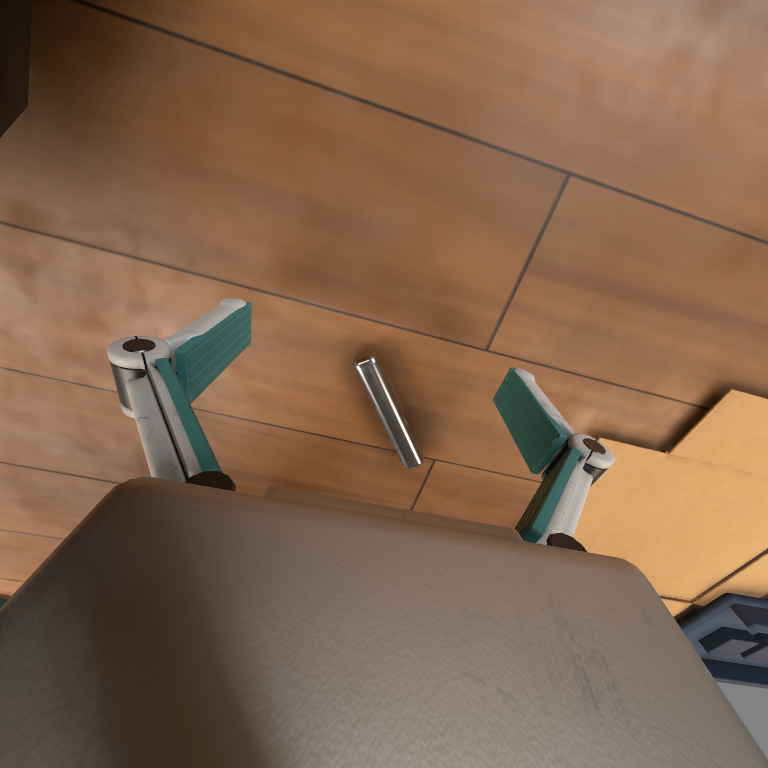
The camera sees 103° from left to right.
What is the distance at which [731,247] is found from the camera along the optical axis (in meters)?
0.169

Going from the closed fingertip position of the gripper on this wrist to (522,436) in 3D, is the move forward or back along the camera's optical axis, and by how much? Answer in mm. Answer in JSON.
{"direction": "back", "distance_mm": 22}

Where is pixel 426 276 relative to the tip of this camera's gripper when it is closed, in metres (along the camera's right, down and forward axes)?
(0.026, -0.047, 0.007)

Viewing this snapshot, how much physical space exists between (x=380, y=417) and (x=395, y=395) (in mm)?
19

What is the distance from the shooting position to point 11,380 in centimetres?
21.5

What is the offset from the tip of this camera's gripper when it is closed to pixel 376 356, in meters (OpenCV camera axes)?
(-0.004, -0.001, 0.018)

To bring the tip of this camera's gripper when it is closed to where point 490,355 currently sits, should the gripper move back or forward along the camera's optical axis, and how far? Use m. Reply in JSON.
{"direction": "forward", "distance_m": 0.031}

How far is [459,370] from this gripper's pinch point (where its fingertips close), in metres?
0.064

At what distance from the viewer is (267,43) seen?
132 mm

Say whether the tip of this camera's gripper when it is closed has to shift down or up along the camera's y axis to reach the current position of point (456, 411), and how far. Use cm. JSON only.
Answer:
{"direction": "down", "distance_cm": 3.7}

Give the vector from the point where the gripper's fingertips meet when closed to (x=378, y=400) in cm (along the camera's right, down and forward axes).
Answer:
(-0.3, 2.7, 2.8)

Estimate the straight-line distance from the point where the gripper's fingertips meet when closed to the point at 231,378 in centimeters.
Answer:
11.4

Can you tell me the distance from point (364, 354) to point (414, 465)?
94 millimetres

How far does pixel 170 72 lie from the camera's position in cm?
13.6

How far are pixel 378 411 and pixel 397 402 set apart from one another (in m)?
0.014

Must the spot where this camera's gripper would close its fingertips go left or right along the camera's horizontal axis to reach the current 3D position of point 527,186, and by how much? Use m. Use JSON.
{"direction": "right", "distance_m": 0.075}

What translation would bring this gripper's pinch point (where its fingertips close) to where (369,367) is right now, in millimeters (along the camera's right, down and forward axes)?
(-8, 6, 16)

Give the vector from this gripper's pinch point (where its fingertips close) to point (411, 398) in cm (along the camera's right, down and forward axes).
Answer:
(2.1, 2.7, 4.8)

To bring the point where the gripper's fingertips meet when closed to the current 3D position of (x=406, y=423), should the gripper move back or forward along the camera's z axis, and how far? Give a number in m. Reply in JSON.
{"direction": "forward", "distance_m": 0.040}

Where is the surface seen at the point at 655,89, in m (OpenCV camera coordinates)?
(0.123, -0.133, 0.138)
